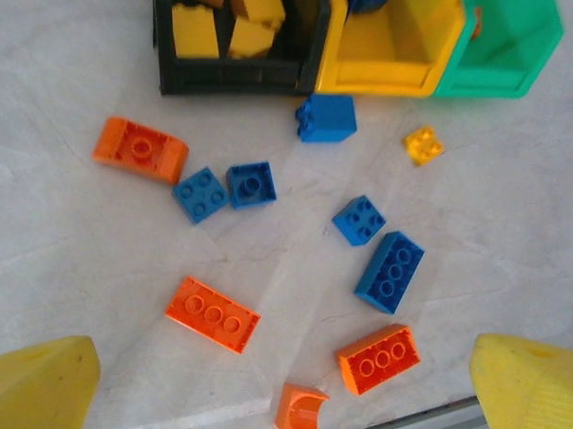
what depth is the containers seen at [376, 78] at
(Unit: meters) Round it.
roughly 0.31 meters
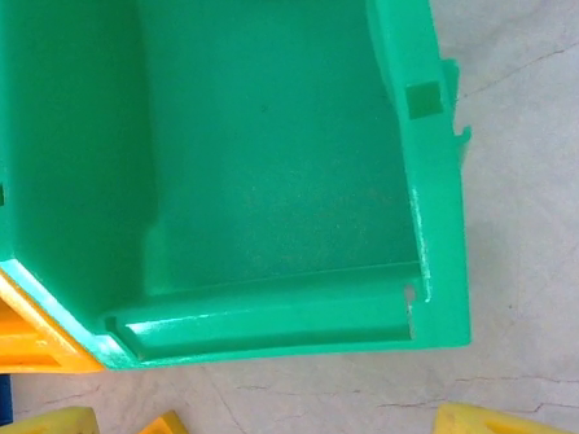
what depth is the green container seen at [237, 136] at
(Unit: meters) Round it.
roughly 0.20 meters
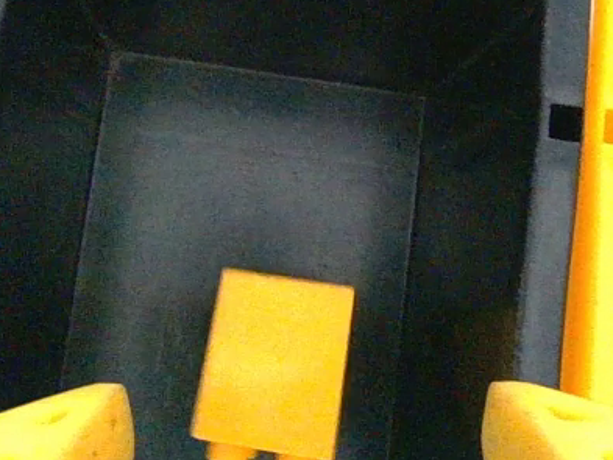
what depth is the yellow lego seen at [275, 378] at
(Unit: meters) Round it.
roughly 0.15 meters
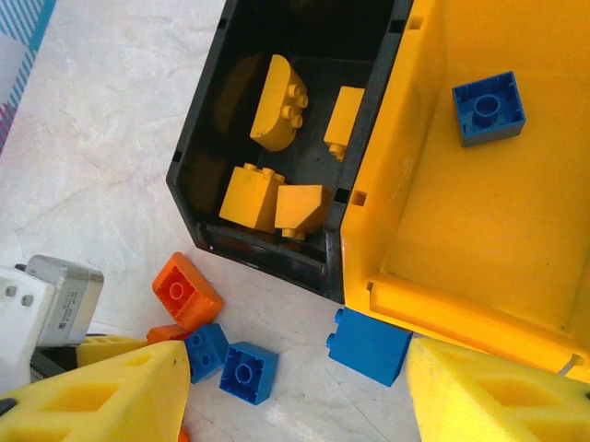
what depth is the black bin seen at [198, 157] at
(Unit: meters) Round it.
roughly 0.23 meters
